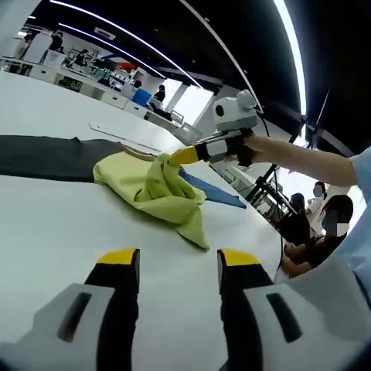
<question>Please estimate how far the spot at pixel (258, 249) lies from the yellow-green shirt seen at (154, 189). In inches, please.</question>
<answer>I'd say 12.9 in.</answer>
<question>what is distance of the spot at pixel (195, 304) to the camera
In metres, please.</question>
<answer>0.156 m from the camera.</answer>
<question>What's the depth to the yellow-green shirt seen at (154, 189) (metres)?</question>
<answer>Somewhere near 0.264 m.</answer>
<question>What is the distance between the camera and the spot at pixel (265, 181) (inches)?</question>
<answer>The camera is 38.3 in from the spot at pixel (265, 181).</answer>
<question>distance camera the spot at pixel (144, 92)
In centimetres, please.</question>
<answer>Its depth is about 230.8 cm.</answer>
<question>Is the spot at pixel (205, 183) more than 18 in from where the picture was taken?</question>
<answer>yep</answer>
